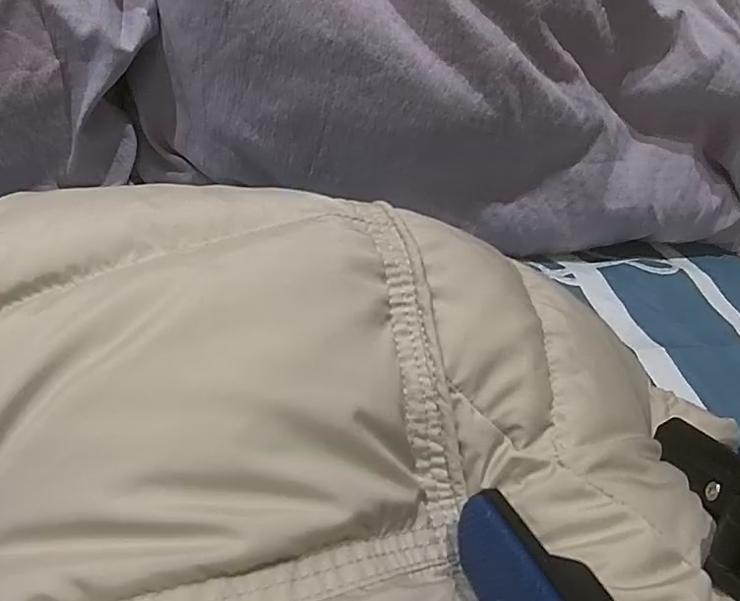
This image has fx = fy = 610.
Prompt: distance from camera to point 219,567?
(A) 96 millimeters
(B) 21 millimeters
(C) 10 millimeters
(D) 45 millimeters
Response: A

Prompt: distance from camera to point 678,428?
(A) 47 millimeters
(B) 174 millimeters
(C) 91 millimeters
Response: B

Prompt: distance from camera to point 638,181?
(A) 280 millimeters
(B) 399 millimeters
(C) 569 millimeters
(D) 196 millimeters
Response: B

Prompt: distance from camera to point 631,396?
(A) 336 millimeters
(B) 159 millimeters
Response: B

Prompt: distance from camera to point 651,179?
(A) 407 millimeters
(B) 667 millimeters
Response: A

Prompt: distance from camera to point 339,596?
(A) 99 millimeters
(B) 48 millimeters
Response: A

Prompt: Not the pixel distance, the real one: how far is point 631,396 from point 678,428?
(A) 142 millimeters
(B) 33 millimeters
(C) 69 millimeters
Response: B

